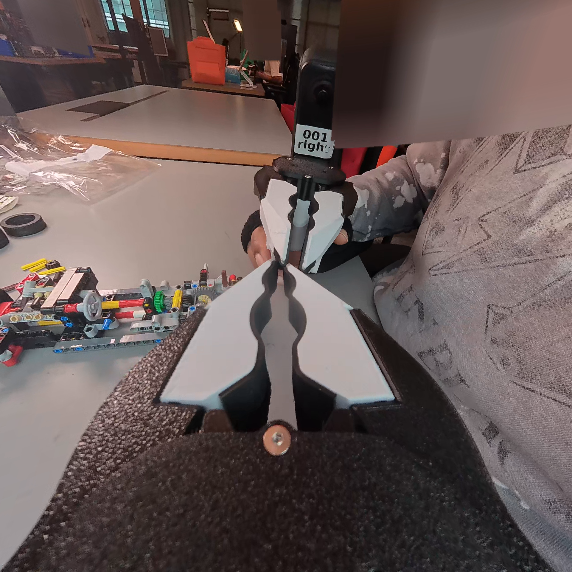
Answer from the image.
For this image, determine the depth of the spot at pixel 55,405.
Approximately 186 millimeters
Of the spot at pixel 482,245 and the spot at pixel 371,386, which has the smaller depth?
The spot at pixel 371,386
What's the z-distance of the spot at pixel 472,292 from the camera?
Approximately 166 millimeters
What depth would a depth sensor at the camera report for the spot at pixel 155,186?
Approximately 486 millimeters
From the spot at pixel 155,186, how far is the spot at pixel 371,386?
Approximately 559 millimeters
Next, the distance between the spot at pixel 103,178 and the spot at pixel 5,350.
Approximately 388 millimeters
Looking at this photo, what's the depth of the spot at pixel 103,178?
Approximately 457 millimeters
